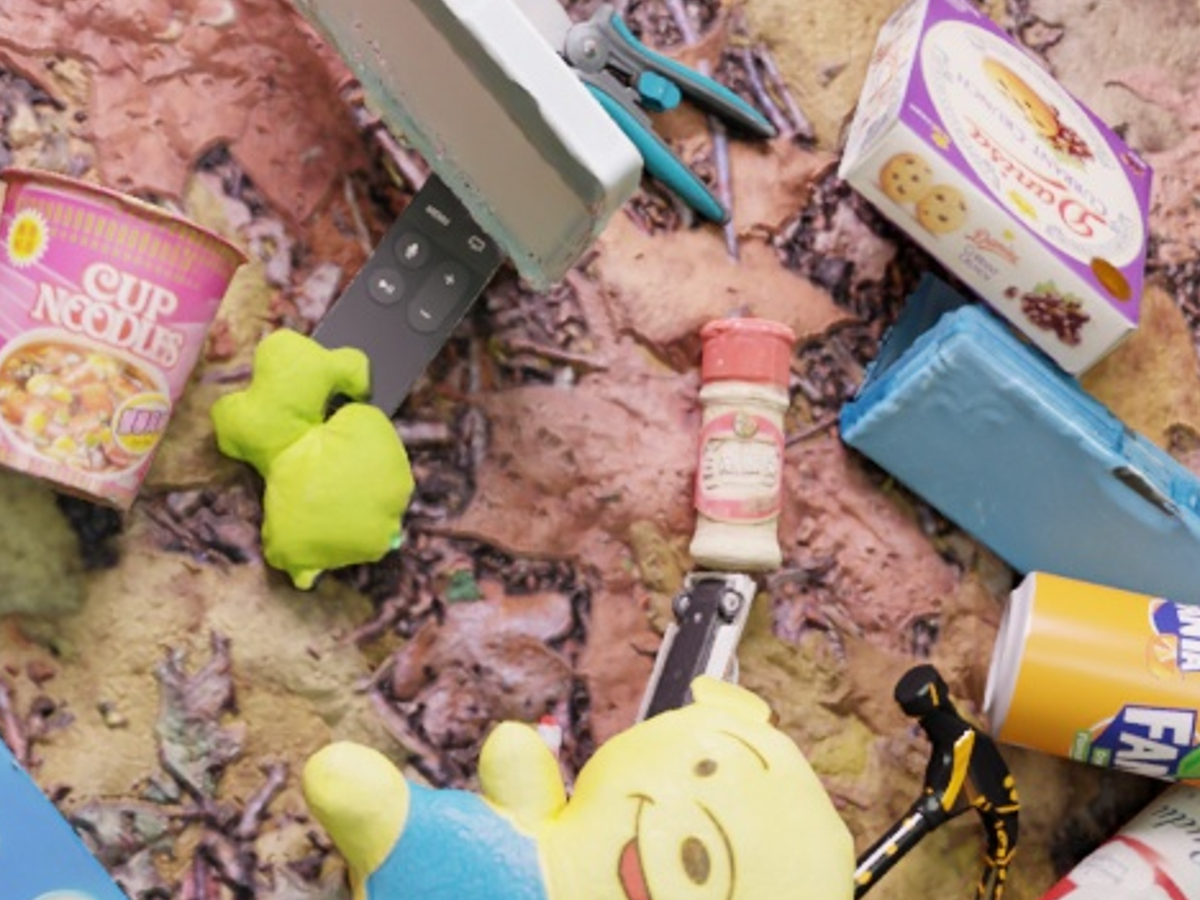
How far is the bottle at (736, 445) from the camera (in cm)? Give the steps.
Opposite edges: (748, 317), (736, 573)
Physical size parallel to the image plane ~ 11.3 cm
Apparent size = sqrt((748 - 736)**2 + (573 - 317)**2) = 256 px
Focal length ~ 2350 px
Depth = focal length * physical size / apparent size = 2350 * 11.3 / 256 = 103.7 cm
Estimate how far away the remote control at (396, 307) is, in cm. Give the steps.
Opposite edges: (491, 237), (369, 399)
Physical size parallel to the image plane ~ 8.5 cm
Apparent size = sqrt((491 - 369)**2 + (399 - 237)**2) = 203 px
Depth = focal length * physical size / apparent size = 2350 * 8.5 / 203 = 98.4 cm
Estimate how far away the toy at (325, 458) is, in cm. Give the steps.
Opposite edges: (273, 331), (368, 563)
Physical size parallel to the image plane ~ 10.2 cm
Apparent size = sqrt((368 - 273)**2 + (563 - 331)**2) = 251 px
Depth = focal length * physical size / apparent size = 2350 * 10.2 / 251 = 95.5 cm
